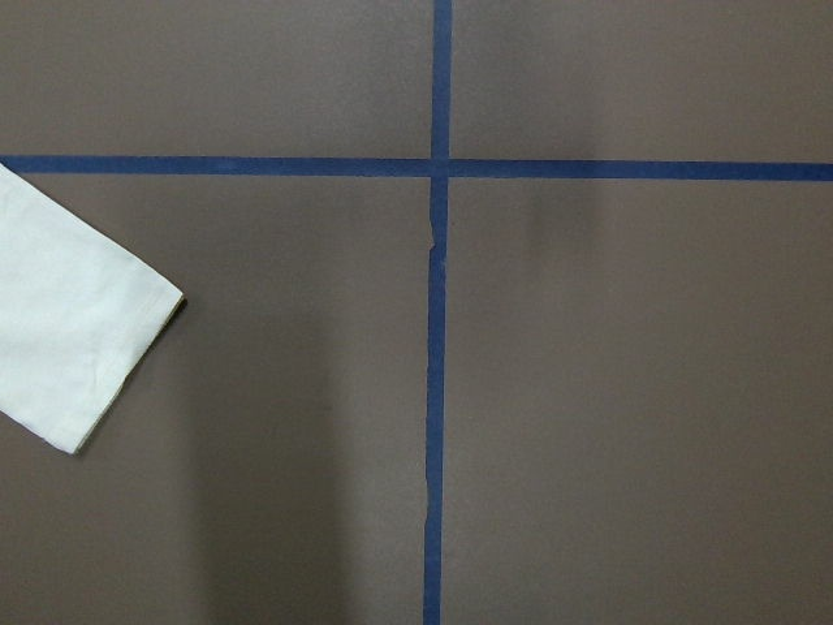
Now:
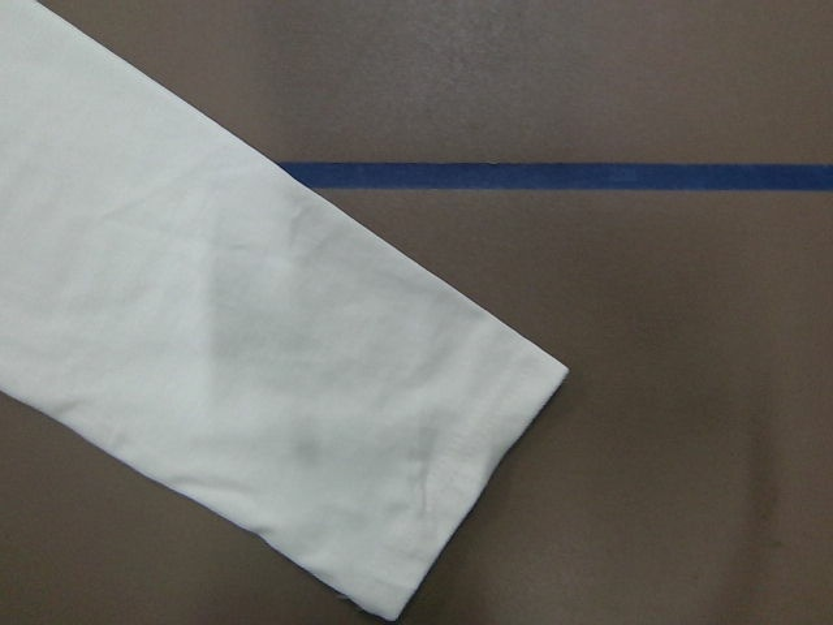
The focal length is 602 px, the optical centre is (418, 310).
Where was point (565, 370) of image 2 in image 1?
[181, 294]
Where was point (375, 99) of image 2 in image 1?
[60, 110]
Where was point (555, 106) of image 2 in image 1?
[180, 116]
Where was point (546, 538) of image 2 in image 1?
[176, 404]
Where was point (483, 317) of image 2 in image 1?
[132, 260]
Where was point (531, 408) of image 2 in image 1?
[161, 318]
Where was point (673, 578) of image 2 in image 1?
[259, 431]
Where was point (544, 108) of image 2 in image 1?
[173, 118]
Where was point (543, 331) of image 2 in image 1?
[174, 268]
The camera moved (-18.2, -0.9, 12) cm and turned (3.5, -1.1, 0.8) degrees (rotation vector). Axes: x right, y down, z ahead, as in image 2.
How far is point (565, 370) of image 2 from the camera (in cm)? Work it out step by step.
In image 1: (181, 294)
Lens distortion: small
Corrected for the turn = (181, 294) rotated by (-3.5, 1.1, -0.8) degrees = (194, 334)
Parallax in x = 194 - 565 = -371 px
Pixels from centre = 194 - 418 = -224 px
Depth = (focal length * move right - pixels from centre * move ahead) / parallax = (602 * (-18.2) - (-224) * 12) / (-371) = (-10956.4 - (-2688)) / (-371) = -8268.4 / (-371) = 22.3 cm
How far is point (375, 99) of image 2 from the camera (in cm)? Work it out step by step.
In image 1: (60, 110)
Lens distortion: small
Corrected for the turn = (60, 110) rotated by (-3.5, 1.1, -0.8) degrees = (79, 157)
Parallax in x = 79 - 375 = -296 px
Pixels from centre = 79 - 418 = -339 px
Depth = (focal length * move right - pixels from centre * move ahead) / parallax = (602 * (-18.2) - (-339) * 12) / (-296) = (-10956.4 - (-4068)) / (-296) = -6888.4 / (-296) = 23.3 cm
